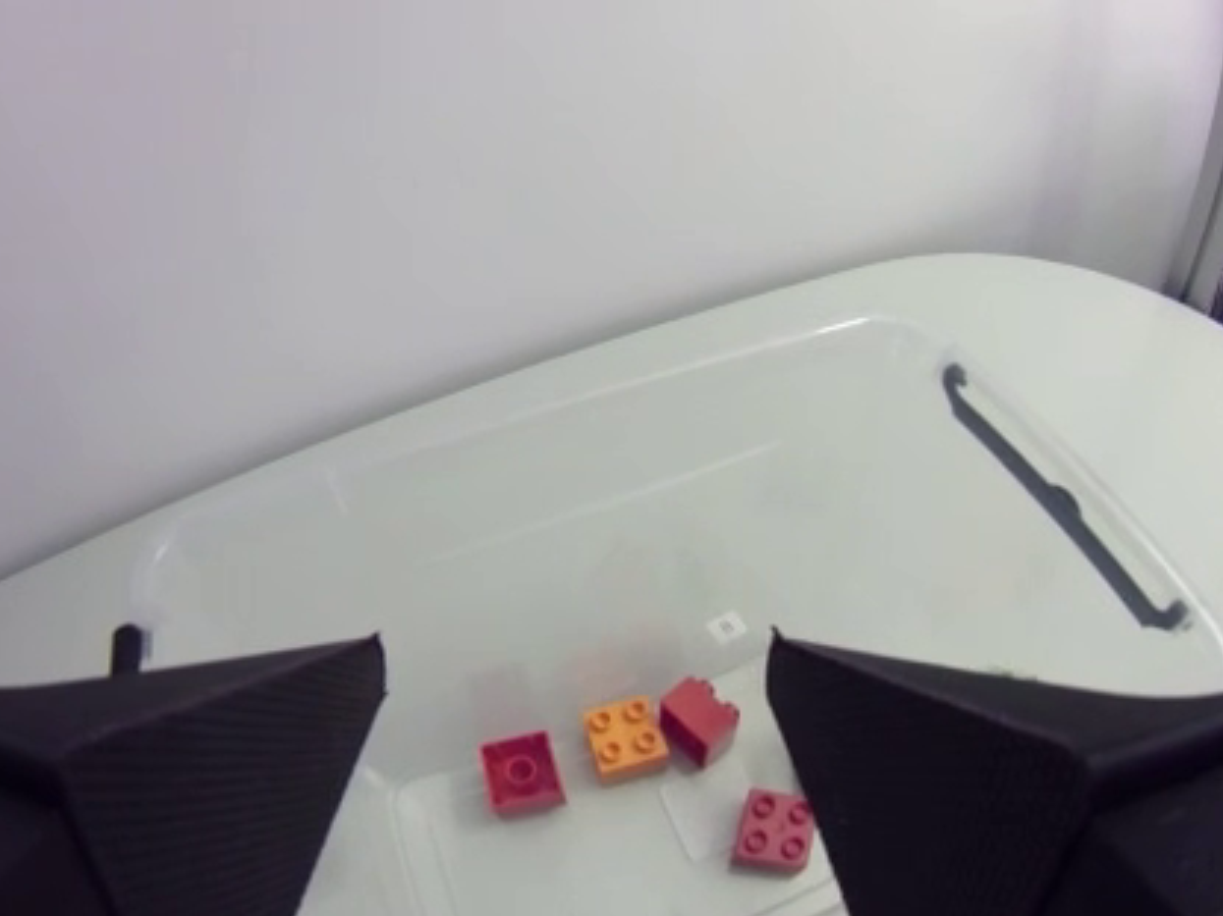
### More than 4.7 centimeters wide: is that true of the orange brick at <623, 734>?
No

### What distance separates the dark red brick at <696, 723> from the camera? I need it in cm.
The dark red brick at <696, 723> sits about 27.4 centimeters away.

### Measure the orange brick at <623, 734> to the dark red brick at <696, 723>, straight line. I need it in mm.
It's about 34 millimeters.

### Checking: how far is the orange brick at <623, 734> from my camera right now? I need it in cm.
I'd estimate 28.3 centimeters.

